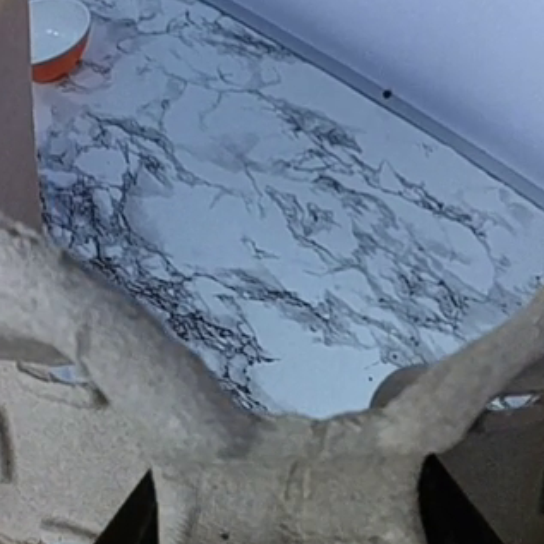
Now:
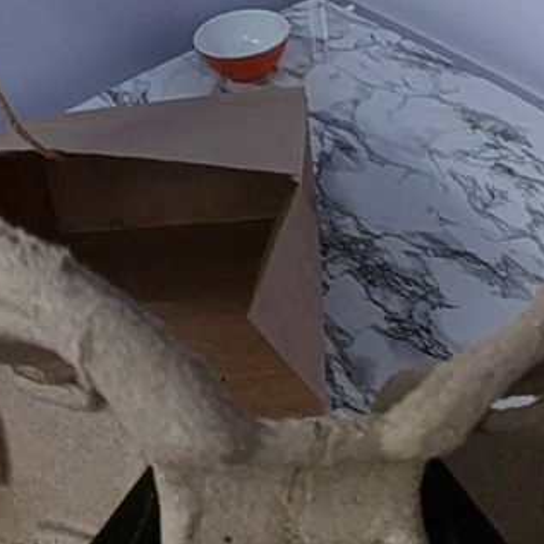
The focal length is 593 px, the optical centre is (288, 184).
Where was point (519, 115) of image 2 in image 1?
[348, 112]
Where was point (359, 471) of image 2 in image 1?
moved
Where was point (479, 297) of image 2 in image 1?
[301, 347]
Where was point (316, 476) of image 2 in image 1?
moved
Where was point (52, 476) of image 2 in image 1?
moved
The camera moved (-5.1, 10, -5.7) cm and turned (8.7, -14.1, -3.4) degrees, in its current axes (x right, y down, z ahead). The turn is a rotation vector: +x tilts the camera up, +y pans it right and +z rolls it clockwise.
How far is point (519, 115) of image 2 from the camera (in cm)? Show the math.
Same point in image 1: (348, 112)
Lens distortion: too large to triangulate
Depth ≈ 62.7 cm
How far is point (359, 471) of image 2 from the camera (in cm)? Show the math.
Same point in image 1: it moved, so can't triangulate
Depth ≈ 6.2 cm
